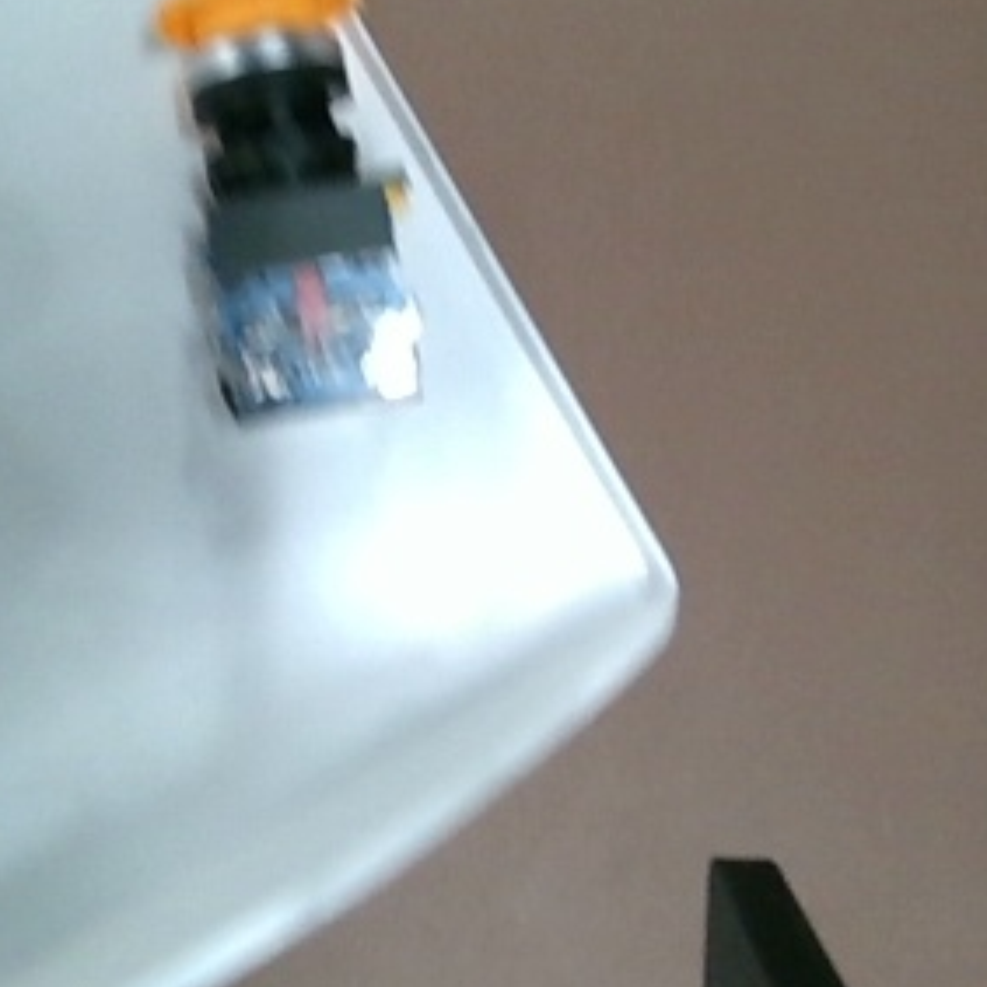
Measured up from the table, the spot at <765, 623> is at 0.00 metres.
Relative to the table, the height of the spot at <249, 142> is 0.17 metres.
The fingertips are 0.26 metres off the table.
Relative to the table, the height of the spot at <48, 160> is 0.14 metres.
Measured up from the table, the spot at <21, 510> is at 0.13 metres.
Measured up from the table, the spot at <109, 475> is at 0.13 metres.
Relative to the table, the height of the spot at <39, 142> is 0.13 metres.
